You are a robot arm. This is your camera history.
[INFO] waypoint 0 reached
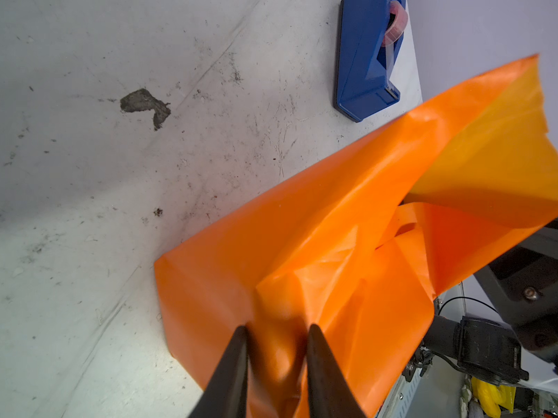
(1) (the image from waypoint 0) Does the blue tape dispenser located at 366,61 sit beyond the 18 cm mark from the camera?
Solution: Yes.
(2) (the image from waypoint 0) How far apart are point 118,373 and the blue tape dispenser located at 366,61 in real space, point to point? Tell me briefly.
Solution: Somewhere around 37 cm.
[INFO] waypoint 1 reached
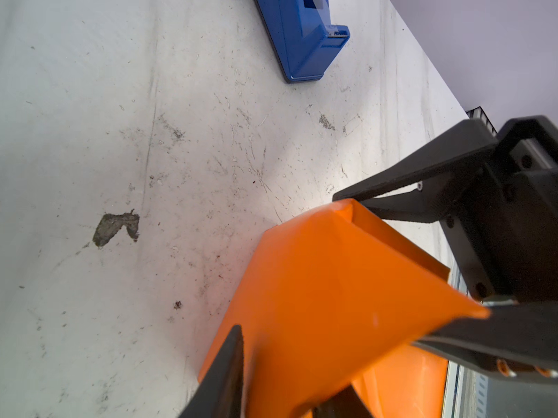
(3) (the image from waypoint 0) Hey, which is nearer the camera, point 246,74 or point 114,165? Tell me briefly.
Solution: Should be point 114,165.
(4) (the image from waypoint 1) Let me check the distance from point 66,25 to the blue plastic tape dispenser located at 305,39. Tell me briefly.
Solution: Close to 21 cm.
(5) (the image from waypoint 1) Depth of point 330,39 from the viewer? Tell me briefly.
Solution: 24 cm or so.
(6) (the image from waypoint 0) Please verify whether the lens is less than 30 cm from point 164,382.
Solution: Yes.
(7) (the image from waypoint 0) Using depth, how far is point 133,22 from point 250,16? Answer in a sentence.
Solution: My estimate is 11 cm.
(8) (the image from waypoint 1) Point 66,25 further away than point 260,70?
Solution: No.
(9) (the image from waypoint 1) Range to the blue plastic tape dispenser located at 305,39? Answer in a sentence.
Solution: The blue plastic tape dispenser located at 305,39 sits about 25 cm away.
